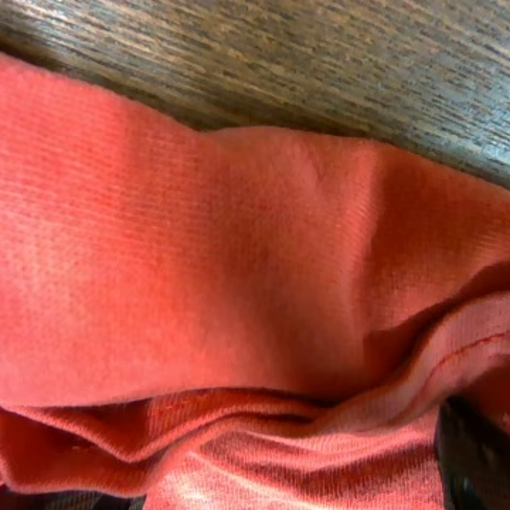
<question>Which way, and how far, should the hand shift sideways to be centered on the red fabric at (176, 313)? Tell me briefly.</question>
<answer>1.6 cm left, more or less.</answer>
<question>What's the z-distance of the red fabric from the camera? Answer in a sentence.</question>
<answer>That's 6.5 cm.</answer>
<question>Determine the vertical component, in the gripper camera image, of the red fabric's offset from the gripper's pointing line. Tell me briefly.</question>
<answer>3.6 cm up relative to the gripper axis.</answer>
